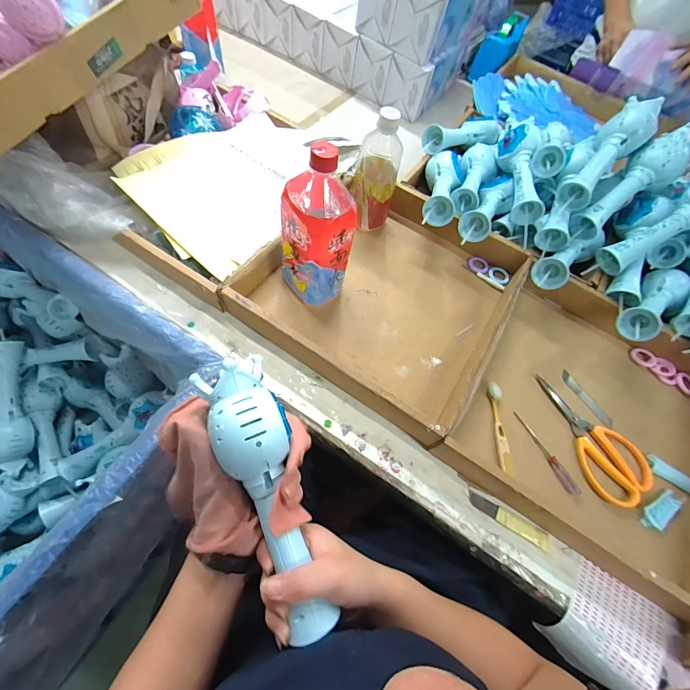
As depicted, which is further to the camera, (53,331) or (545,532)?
(53,331)

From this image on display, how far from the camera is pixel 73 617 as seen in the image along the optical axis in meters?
0.406

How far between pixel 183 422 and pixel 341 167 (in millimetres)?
515

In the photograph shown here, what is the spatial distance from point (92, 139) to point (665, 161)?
34.85 inches

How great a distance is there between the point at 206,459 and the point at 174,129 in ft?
1.894

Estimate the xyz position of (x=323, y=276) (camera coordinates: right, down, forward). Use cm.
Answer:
(-3.0, -9.2, 45.9)

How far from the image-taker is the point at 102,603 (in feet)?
1.499

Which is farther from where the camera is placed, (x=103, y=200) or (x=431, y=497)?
(x=103, y=200)

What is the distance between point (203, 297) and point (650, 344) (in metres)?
0.716

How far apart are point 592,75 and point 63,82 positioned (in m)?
1.106

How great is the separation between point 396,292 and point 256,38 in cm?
82.1

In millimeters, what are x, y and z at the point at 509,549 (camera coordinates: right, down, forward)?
(197, 245, 405)

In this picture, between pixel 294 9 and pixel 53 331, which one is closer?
pixel 53 331

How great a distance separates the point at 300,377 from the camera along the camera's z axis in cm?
46.8

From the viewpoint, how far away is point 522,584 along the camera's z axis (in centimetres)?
40.0

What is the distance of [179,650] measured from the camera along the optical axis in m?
0.274

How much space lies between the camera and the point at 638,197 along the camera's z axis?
0.577m

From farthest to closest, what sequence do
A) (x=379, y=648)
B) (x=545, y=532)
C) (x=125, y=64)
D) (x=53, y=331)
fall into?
(x=53, y=331) → (x=125, y=64) → (x=545, y=532) → (x=379, y=648)

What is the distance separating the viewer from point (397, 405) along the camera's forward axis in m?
0.409

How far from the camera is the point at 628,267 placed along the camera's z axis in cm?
54.0

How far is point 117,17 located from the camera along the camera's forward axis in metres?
0.420

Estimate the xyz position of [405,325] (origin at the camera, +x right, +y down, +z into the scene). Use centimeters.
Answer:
(9.5, -3.1, 53.0)

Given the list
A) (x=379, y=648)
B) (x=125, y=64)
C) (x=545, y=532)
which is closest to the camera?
(x=379, y=648)
